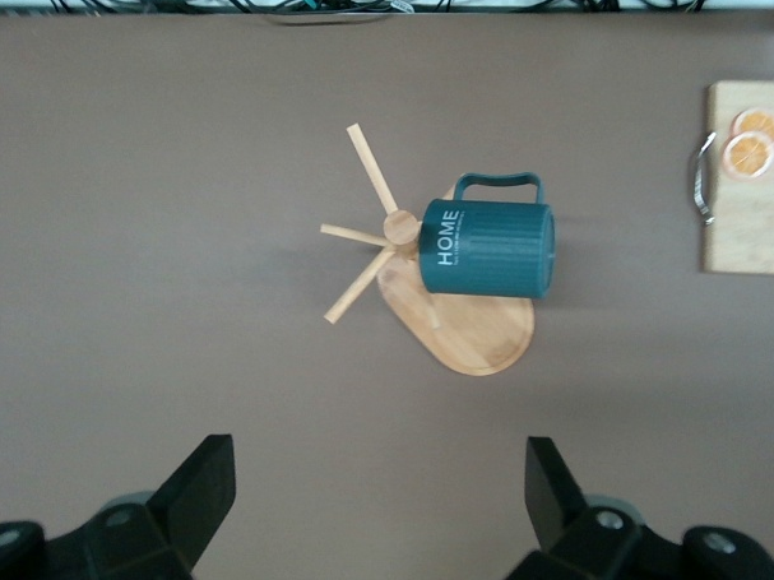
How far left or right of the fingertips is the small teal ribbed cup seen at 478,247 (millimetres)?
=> Something like 62 millimetres right.
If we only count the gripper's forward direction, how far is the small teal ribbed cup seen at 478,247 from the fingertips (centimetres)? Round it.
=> Still 22 centimetres.
